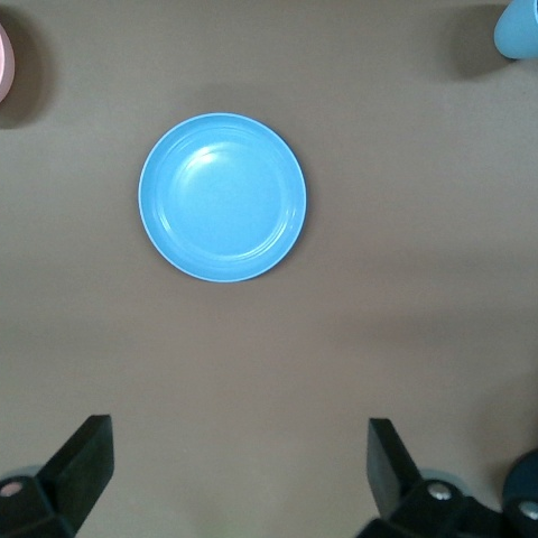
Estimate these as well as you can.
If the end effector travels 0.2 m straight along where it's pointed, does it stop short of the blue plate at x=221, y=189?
yep

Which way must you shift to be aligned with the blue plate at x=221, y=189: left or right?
left

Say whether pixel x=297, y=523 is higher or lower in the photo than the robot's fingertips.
lower

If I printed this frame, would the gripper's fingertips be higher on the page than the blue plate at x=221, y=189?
nope

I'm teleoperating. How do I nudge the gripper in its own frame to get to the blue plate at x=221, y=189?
0.048 m to the left, then 0.115 m up, then 0.379 m forward

